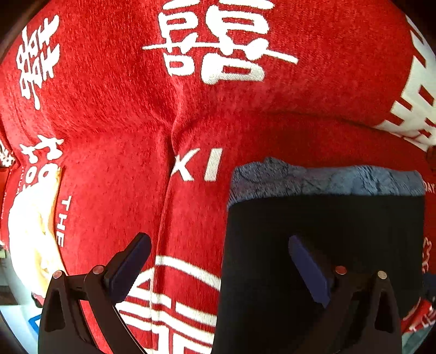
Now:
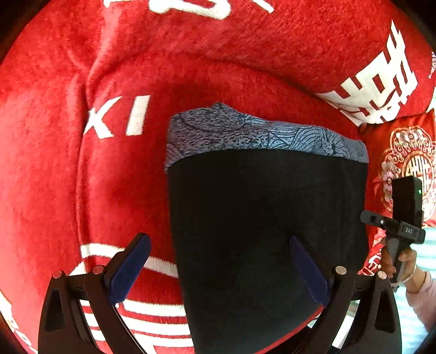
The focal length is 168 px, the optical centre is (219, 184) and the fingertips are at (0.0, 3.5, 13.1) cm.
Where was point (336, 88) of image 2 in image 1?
[387, 116]
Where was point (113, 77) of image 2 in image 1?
[192, 131]
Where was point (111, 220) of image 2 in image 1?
[184, 242]
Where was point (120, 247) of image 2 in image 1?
[188, 262]
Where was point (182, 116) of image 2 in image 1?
[240, 170]
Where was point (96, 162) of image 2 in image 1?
[180, 198]
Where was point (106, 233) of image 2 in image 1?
[179, 250]
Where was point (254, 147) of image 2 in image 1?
[289, 195]
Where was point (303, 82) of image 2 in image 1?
[354, 119]
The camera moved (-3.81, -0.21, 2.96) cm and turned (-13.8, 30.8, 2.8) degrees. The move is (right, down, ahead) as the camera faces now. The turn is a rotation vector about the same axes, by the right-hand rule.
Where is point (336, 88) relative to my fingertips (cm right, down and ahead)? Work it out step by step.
Match in image 1: (387, 116)
Lens distortion: too large to triangulate
Depth by eye ~ 17.9 cm
Right of the camera ~ 17.9 cm
Down from the camera ~ -14.9 cm
Offset = (right, down, depth) - fingertips = (17.9, -14.9, 17.9) - (0.0, 3.5, 13.1) = (17.9, -18.4, 4.8) cm
Between the fingers? no
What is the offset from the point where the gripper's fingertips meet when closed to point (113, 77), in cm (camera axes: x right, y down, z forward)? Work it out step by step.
Match in image 1: (192, 131)
Lens distortion: too large to triangulate
Depth by eye ~ 13.6 cm
Right of the camera ~ -12.3 cm
Down from the camera ~ -12.5 cm
Offset = (right, down, depth) - fingertips = (-12.3, -12.5, 13.6) - (0.0, 3.5, 13.1) = (-12.3, -16.0, 0.5) cm
Between the fingers? no
